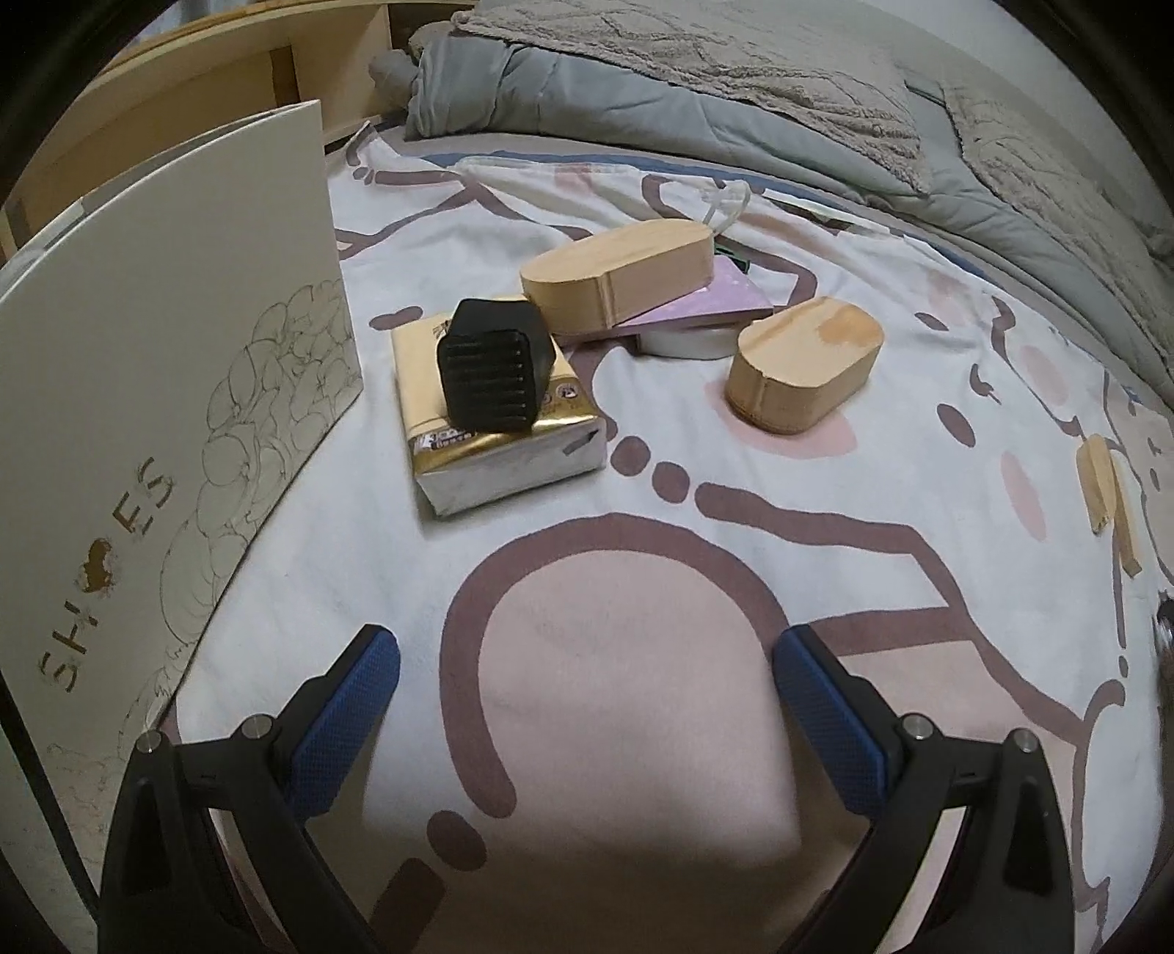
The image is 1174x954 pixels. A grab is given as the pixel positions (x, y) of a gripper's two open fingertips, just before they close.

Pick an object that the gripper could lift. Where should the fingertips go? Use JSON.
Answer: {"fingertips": [[379, 489], [613, 382]]}

